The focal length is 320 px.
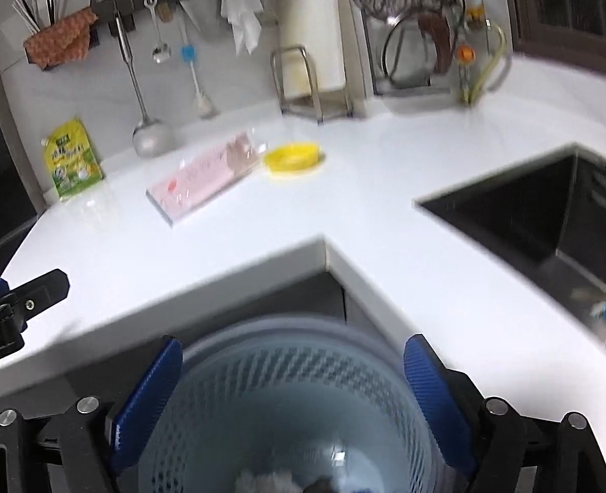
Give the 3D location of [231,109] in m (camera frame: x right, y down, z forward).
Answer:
(-0.177, -0.347, 0.731)

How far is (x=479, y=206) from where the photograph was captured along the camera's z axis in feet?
0.98

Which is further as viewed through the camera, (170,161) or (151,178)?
(170,161)

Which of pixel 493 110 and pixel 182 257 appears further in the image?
pixel 493 110

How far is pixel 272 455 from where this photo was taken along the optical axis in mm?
360

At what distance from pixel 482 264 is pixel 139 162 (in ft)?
2.44

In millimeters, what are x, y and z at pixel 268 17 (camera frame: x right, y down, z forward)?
(-79, -554, 615)

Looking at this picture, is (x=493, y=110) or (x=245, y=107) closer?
(x=493, y=110)

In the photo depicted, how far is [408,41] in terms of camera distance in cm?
46.9

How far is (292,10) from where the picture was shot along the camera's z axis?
546mm

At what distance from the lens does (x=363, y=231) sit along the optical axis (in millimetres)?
269

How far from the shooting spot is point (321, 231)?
27.9 centimetres

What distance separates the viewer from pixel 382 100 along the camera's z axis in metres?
0.58

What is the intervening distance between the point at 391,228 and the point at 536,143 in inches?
14.69

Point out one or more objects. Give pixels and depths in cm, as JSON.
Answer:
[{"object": "perforated grey trash basket", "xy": [209, 426], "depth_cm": 30.0}, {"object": "dark sink", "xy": [549, 210], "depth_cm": 38.3}]

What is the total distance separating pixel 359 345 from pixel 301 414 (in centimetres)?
15.5

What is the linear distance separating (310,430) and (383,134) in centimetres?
46.0

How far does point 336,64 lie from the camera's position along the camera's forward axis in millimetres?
487
